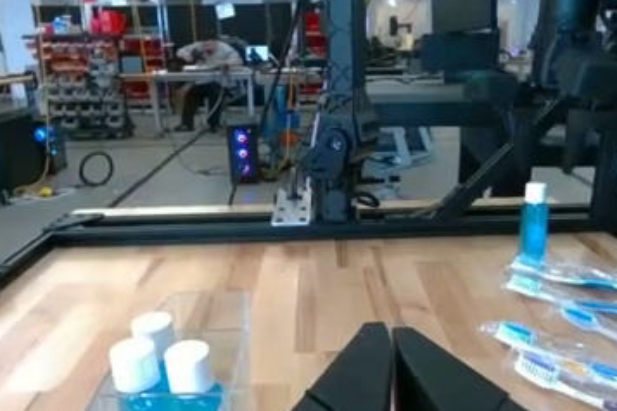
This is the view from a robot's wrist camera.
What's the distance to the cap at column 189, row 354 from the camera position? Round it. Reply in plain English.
That's 11 in.
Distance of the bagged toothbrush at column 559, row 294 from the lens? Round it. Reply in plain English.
I'd say 22 in.
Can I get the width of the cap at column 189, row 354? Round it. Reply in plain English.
1 in or so.
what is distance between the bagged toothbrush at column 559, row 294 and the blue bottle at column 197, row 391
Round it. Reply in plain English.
I'd say 16 in.
